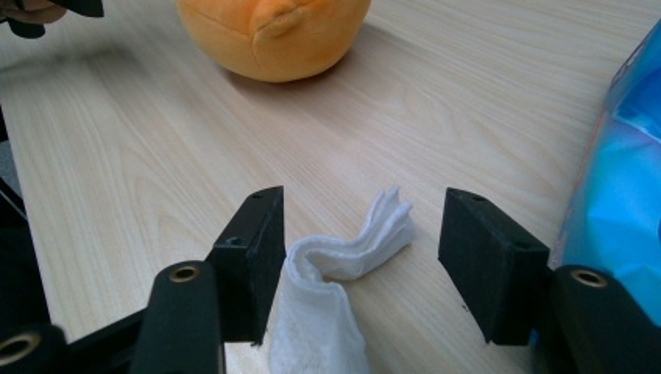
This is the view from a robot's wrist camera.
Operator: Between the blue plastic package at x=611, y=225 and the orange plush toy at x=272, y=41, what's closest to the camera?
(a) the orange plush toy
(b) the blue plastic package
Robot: b
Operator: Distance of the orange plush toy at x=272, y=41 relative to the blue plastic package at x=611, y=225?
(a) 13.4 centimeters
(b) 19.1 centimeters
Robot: b
